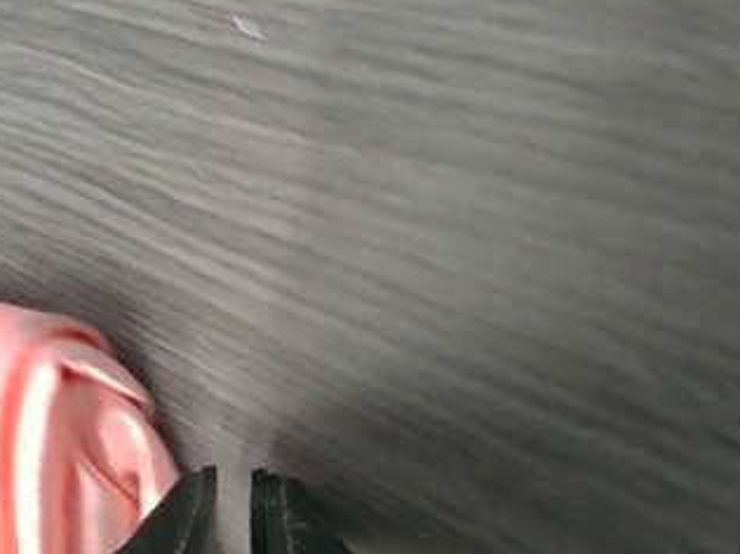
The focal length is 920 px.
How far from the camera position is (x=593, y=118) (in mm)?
104

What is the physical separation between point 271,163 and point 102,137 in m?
0.039

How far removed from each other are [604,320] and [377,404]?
0.121 ft

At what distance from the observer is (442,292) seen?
0.120 m

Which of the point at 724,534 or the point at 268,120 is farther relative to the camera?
the point at 268,120

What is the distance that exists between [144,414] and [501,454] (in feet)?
0.227

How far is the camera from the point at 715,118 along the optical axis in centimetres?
9.6

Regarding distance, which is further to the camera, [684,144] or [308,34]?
[308,34]

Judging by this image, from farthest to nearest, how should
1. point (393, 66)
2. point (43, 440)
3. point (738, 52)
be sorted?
point (43, 440) > point (393, 66) > point (738, 52)

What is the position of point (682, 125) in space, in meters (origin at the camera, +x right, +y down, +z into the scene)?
(0.031, -0.015, 0.098)

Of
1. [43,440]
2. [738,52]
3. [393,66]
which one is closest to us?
[738,52]

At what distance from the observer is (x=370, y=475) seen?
0.442 ft

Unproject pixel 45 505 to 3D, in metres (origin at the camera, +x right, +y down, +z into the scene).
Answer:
(-0.057, 0.040, 0.152)

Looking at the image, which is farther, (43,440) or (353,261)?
(43,440)

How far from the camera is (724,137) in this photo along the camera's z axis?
96 mm

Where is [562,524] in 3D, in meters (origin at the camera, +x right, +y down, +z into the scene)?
(0.024, 0.031, 0.117)

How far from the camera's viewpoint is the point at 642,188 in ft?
0.335

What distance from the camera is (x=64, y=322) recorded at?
164 millimetres

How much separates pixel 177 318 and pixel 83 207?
0.029 meters

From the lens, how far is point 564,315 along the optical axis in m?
0.111

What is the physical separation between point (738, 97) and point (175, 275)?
0.090 meters

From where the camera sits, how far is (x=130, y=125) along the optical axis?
15.0 centimetres

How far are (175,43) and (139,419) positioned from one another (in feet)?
0.207
